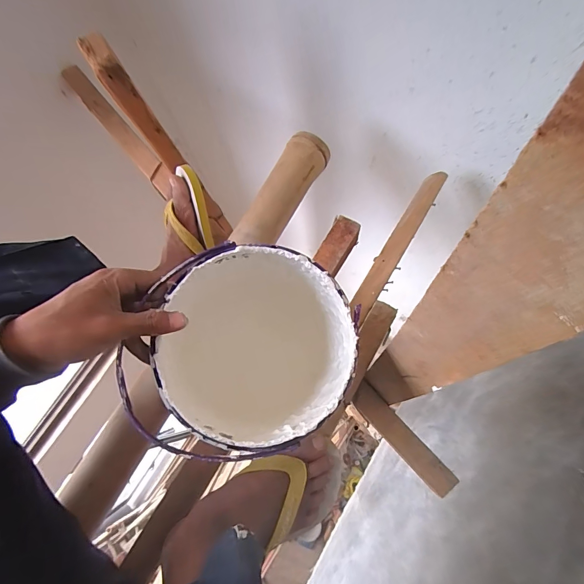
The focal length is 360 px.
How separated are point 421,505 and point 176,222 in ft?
3.048

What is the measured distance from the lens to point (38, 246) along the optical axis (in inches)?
21.05

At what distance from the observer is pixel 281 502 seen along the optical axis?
416 millimetres

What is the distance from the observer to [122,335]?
11.41 inches

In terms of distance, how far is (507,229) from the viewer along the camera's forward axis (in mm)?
128

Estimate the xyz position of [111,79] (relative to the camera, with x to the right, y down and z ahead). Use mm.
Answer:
(-237, -281, 494)

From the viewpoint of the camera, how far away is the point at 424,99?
57.1 centimetres

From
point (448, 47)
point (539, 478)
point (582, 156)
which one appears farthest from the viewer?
point (539, 478)

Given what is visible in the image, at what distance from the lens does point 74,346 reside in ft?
0.904

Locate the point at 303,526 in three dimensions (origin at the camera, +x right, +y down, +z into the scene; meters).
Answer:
(0.015, 0.274, 0.420)

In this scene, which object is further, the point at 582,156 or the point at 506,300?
the point at 506,300

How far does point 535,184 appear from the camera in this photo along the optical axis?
107 millimetres

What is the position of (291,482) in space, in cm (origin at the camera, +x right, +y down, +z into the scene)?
(0.1, 22.4, 42.4)

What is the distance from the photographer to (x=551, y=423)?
2.035 feet

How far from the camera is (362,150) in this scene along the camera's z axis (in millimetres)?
777

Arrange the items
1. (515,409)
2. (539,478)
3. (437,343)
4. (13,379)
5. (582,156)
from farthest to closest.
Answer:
(515,409), (539,478), (13,379), (437,343), (582,156)

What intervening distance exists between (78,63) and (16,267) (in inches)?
20.70

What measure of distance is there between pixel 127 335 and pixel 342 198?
75.3cm

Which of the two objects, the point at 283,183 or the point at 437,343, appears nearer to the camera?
the point at 437,343

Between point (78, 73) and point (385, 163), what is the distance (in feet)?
2.201

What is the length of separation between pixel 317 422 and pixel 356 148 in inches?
25.68

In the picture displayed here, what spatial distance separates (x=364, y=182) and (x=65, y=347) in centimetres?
73.4

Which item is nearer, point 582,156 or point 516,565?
point 582,156
